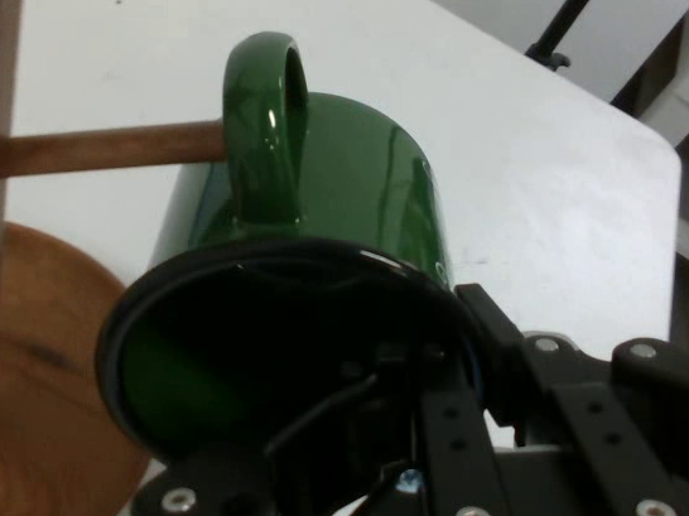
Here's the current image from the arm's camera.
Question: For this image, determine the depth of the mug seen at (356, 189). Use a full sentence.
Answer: The mug seen at (356, 189) lies at roughly 16.7cm from the camera.

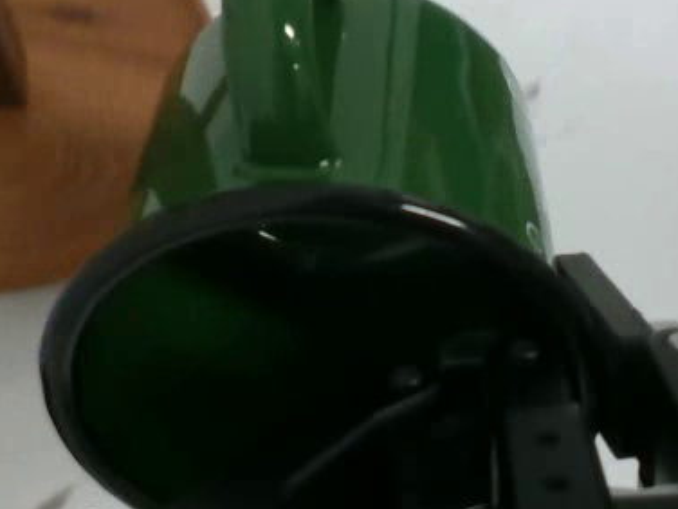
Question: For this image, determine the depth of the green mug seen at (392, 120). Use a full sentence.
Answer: The green mug seen at (392, 120) lies at roughly 16.4cm from the camera.

